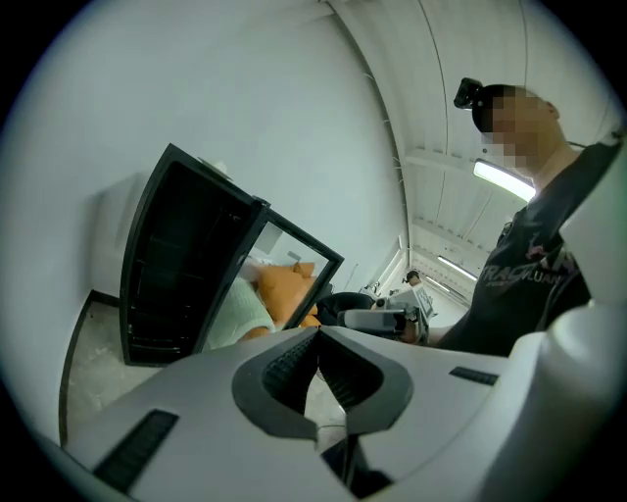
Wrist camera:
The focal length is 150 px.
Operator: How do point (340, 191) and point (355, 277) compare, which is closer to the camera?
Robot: point (340, 191)
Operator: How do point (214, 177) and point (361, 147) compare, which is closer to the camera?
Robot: point (214, 177)
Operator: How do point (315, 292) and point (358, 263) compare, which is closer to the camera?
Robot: point (315, 292)
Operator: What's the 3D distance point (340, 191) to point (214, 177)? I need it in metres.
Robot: roughly 1.35 meters
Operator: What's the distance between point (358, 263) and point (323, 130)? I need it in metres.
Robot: roughly 2.05 meters
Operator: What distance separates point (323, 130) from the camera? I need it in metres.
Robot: roughly 1.06 meters
